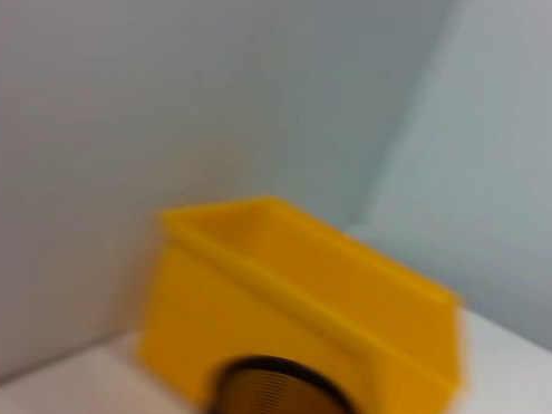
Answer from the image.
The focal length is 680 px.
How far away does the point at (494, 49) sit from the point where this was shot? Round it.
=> 32 in
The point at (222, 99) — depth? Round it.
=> 20 in
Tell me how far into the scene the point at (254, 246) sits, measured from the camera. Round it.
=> 23 in
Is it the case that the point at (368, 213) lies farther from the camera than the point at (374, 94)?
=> Yes
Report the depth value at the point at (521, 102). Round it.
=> 33 in
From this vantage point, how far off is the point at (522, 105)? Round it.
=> 33 in
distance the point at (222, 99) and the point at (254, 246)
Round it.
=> 6 in
